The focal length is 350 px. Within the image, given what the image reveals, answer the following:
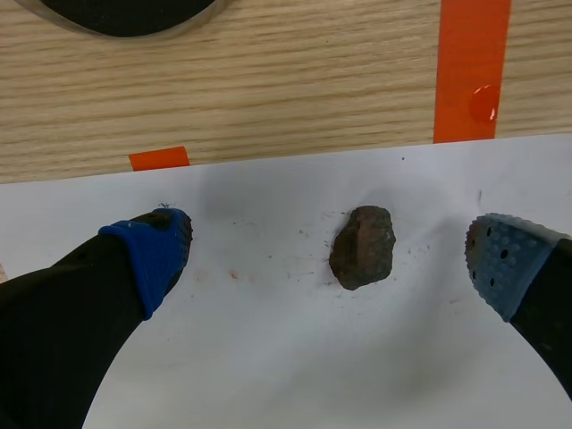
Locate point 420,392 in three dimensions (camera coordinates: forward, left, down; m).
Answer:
(0.160, -0.060, 0.079)

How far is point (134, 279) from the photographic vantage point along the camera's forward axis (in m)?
0.091

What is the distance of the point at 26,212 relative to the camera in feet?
0.416

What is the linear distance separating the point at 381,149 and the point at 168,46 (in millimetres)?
75

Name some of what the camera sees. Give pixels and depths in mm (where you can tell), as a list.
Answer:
- black dish (124, 10)
- white paper (267, 358): 152 mm

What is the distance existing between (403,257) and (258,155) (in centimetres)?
6.6

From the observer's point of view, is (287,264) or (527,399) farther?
(527,399)

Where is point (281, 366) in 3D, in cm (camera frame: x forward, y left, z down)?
(15.4, 0.4, 6.4)

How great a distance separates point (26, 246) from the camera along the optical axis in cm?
13.2

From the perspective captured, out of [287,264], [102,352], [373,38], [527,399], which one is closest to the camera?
[102,352]

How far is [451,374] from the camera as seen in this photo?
0.511 feet

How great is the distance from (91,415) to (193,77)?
162 mm

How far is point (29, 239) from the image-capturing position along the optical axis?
13.1 centimetres

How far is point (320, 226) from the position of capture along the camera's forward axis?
0.129 meters

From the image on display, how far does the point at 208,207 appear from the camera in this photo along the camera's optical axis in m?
0.126

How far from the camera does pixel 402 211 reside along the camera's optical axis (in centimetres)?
12.6

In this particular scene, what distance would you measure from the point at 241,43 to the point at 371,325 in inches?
4.56

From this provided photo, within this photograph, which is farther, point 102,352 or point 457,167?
point 457,167
